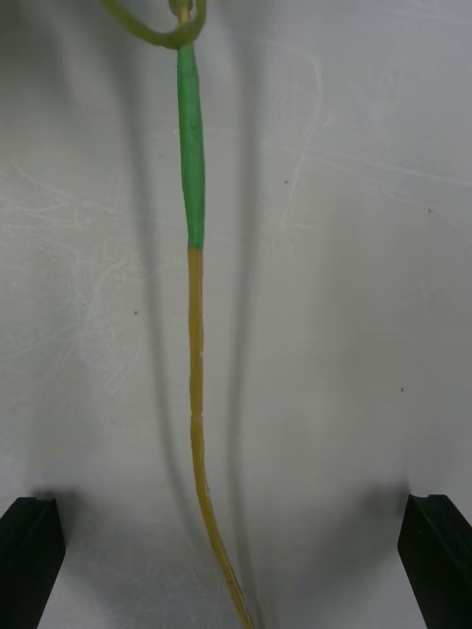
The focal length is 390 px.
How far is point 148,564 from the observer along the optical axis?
106 mm

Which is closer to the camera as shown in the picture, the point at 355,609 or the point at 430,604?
the point at 430,604

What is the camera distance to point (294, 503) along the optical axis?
0.348 feet

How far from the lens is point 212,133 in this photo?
0.092 m

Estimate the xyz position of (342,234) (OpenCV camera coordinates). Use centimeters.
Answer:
(2.7, -2.0, 9.7)

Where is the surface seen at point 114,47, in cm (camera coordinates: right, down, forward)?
(-2.7, -6.2, 8.8)

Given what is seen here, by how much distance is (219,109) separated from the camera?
0.091 metres

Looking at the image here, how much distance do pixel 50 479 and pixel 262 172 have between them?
0.314 ft

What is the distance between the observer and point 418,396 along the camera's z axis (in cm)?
10.4

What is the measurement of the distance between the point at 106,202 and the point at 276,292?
0.047m

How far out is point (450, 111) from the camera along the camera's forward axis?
94 mm

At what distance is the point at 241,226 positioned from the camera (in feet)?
0.312

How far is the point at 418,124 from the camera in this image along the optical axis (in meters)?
0.094

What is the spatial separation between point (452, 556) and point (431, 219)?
3.05 inches

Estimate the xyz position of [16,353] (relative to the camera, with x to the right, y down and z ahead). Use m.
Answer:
(-0.054, 0.010, 0.096)

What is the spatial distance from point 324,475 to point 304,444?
1.1 cm

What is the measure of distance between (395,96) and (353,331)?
2.31 inches

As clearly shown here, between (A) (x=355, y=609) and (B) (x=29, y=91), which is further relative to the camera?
(A) (x=355, y=609)

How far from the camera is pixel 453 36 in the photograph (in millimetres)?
92
